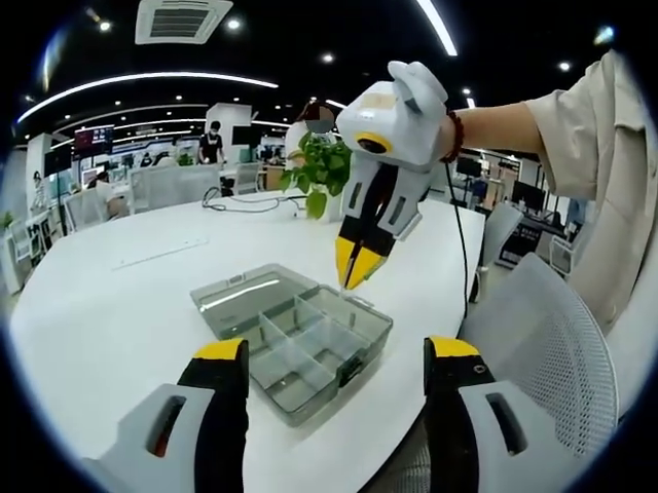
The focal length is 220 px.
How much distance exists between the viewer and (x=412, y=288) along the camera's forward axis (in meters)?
0.40

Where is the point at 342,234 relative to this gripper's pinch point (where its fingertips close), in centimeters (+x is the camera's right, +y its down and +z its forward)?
(0.4, -6.9, 9.3)

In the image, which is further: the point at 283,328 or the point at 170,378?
the point at 283,328

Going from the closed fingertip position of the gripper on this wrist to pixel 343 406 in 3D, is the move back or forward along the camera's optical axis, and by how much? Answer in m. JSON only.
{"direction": "forward", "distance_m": 0.057}

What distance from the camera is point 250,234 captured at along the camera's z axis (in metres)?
0.58

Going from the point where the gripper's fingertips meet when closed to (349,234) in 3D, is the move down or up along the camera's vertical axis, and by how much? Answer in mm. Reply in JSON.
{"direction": "up", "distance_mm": 69}

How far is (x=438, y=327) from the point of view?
0.29 metres

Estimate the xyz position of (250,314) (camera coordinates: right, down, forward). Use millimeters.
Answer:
(-105, 86, 247)

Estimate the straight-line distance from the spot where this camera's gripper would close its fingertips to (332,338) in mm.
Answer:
127

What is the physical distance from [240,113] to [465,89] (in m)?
5.36

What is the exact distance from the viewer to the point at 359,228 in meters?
0.20

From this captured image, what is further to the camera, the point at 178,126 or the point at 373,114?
the point at 178,126

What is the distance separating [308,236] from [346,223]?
0.40 m

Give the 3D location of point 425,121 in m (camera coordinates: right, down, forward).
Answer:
(0.063, -0.087, 0.124)

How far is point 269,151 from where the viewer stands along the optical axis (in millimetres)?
5141

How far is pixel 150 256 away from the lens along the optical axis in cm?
38.9

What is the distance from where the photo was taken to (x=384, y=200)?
19.6cm

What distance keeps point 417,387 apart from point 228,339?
0.21 m

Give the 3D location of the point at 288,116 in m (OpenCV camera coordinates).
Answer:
(-1.283, -3.592, 5.169)

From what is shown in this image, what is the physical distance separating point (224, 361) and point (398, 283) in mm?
369

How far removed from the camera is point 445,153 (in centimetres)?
17.7

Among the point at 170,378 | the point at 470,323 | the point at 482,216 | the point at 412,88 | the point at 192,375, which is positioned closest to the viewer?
the point at 192,375

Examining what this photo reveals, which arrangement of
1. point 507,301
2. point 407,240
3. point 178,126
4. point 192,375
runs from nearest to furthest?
point 192,375 → point 507,301 → point 407,240 → point 178,126

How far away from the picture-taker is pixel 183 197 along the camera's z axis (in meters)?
0.93

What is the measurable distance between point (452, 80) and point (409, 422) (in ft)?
15.16

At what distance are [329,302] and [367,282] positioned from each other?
130 millimetres

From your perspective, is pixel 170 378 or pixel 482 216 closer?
pixel 170 378
